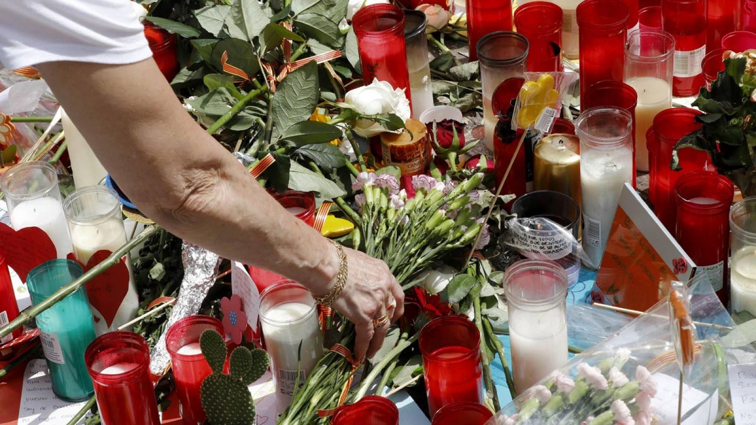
### Please tell me how long the tall red votive candle @ (706, 225) is. (Unit: meters)
Approximately 0.13 meters.

### What's the grasp width for the tall red votive candle @ (706, 225) in meters?
Approximately 0.05 meters.

### I need the width of the teal glass candle @ (64, 327). (Unit: meters)
Approximately 0.05 meters.

### I'm curious how wide the candle in clear glass jar @ (603, 172) is. (Unit: meters)
Approximately 0.05 meters.

### How much does the candle in clear glass jar @ (603, 172) measure along its longest side in meters?
Approximately 0.17 meters.

